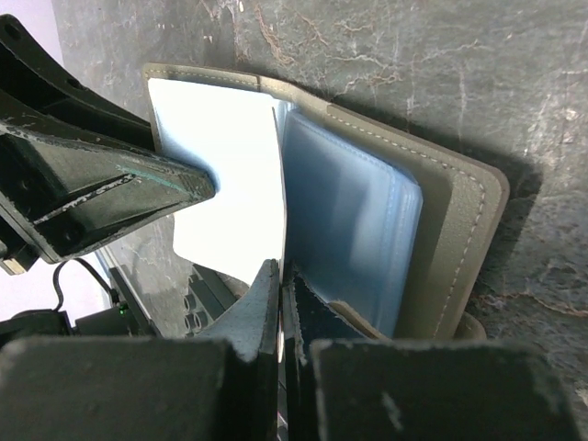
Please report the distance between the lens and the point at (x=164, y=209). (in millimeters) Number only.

182

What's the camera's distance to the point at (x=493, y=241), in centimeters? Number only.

9.5

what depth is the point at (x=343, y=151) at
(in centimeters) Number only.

11.8

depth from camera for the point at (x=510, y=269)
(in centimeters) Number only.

9.4

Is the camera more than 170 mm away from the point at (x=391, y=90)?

no

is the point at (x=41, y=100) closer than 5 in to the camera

no

